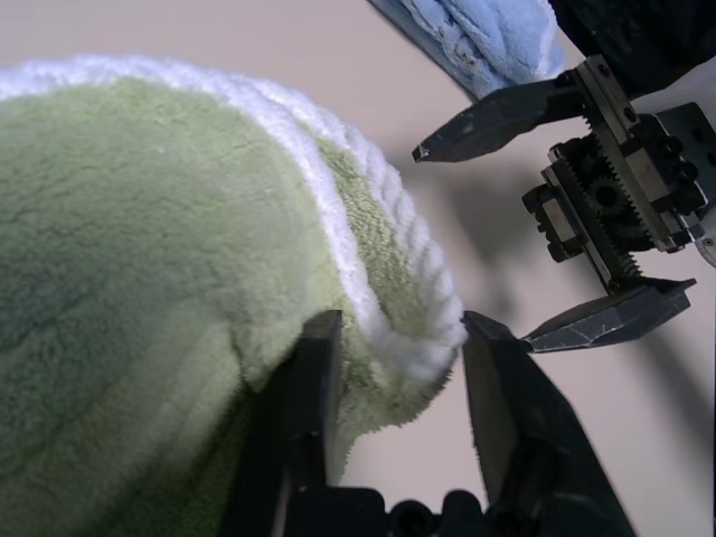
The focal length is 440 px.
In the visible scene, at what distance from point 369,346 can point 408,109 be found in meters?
0.194

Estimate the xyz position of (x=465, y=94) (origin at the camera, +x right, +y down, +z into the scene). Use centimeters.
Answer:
(7.6, -12.4, 30.7)

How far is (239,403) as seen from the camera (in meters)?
0.088

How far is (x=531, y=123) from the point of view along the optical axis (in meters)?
0.167

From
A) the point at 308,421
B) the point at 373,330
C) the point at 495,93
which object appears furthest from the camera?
the point at 495,93

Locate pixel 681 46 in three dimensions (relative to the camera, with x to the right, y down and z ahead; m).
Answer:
(0.582, -0.405, 0.786)

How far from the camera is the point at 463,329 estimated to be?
0.357 feet

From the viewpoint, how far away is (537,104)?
161 millimetres

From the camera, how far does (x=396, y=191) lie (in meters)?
0.128

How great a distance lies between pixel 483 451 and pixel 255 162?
8.8 cm

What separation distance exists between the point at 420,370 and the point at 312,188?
2.28 inches

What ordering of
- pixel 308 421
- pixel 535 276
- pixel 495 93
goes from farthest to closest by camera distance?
pixel 535 276 → pixel 495 93 → pixel 308 421

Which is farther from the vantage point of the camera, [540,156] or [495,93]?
[540,156]

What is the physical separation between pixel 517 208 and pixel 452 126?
0.467ft

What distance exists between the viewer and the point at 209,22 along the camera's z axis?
8.17 inches

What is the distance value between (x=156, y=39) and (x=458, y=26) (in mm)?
199

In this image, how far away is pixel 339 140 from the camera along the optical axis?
0.129 metres

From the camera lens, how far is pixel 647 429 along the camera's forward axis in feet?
0.827

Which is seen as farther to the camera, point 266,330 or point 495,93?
point 495,93

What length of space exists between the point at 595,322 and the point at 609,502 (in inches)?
3.95

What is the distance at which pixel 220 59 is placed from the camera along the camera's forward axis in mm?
201

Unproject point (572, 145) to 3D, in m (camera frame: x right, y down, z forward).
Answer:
(0.097, -0.057, 0.199)

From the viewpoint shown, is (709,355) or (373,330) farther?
(709,355)
